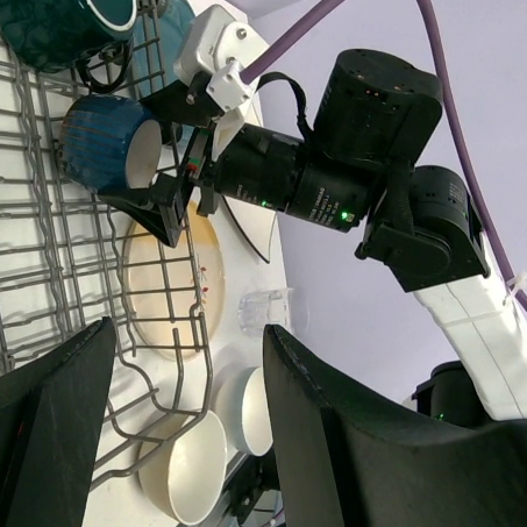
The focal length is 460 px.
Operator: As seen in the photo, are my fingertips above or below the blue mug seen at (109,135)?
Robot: below
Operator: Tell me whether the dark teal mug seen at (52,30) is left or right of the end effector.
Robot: left
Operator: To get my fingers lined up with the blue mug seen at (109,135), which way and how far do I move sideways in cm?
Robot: 7.3 centimeters left
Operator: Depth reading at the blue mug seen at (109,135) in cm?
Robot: 36.2 centimeters
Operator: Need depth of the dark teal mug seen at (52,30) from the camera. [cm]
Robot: 36.1 centimeters
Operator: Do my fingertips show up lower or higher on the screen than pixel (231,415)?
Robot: higher
